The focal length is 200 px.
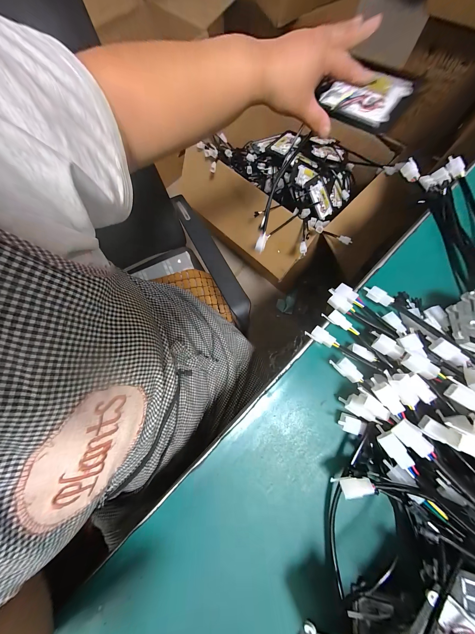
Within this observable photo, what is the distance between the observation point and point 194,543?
0.759 feet

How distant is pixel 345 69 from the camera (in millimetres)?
251

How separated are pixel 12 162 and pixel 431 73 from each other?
2.017 metres

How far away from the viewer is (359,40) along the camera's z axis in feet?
0.827

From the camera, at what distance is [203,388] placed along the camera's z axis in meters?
0.351

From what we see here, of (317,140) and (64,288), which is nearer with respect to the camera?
(64,288)

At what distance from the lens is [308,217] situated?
2.036 feet

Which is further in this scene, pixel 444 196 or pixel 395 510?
pixel 444 196

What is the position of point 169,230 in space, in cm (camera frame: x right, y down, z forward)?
(-20.7, -26.1, 61.3)

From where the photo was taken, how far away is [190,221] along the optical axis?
0.515m

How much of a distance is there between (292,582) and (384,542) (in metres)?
0.108

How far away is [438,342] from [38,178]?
394mm

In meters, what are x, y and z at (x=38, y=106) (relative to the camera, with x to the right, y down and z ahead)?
(-0.142, -0.149, 0.144)

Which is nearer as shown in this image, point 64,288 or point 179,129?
point 64,288

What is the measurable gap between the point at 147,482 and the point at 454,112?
224.9cm

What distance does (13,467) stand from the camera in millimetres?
143

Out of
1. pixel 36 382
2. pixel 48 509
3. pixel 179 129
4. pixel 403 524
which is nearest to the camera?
pixel 36 382

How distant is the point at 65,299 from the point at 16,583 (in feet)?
0.781

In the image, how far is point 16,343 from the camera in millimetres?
121

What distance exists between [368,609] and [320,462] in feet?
0.417

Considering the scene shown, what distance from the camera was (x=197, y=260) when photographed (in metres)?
0.726

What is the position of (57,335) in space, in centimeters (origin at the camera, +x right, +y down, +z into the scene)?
(-12.1, 1.2, 13.6)

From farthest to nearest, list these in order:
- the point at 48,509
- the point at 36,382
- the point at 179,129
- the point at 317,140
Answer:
1. the point at 317,140
2. the point at 179,129
3. the point at 48,509
4. the point at 36,382
